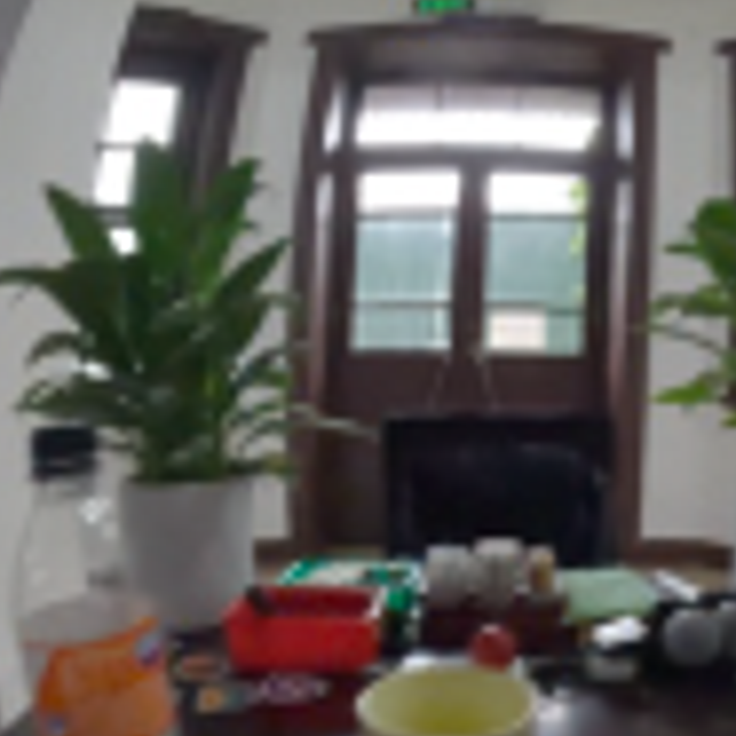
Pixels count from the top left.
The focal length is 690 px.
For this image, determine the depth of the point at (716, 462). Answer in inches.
Around 132.9 inches.
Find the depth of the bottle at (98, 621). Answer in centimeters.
Somewhere near 22.2 centimeters.
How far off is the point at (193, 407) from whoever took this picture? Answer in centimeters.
71.3 centimeters or so.
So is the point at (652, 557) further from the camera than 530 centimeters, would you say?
No.
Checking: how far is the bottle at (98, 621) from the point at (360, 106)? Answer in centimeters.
421.2 centimeters
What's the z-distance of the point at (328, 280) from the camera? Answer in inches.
Around 156.3 inches.
